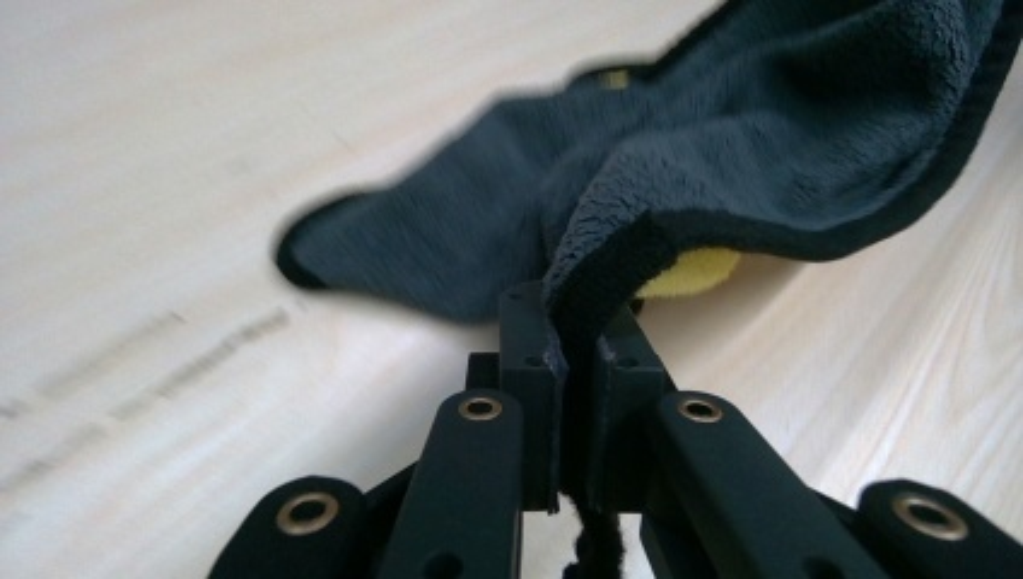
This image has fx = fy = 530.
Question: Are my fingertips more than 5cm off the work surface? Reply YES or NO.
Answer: YES

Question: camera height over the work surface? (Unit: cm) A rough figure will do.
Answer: 17

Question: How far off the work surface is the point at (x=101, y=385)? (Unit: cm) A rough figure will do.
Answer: 0

